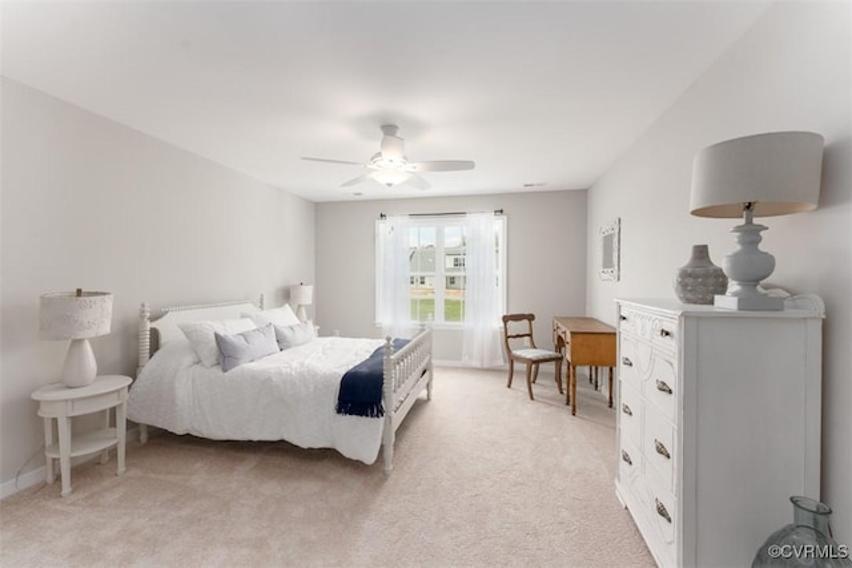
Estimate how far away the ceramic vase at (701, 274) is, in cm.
170.0
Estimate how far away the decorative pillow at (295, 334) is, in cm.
356.2
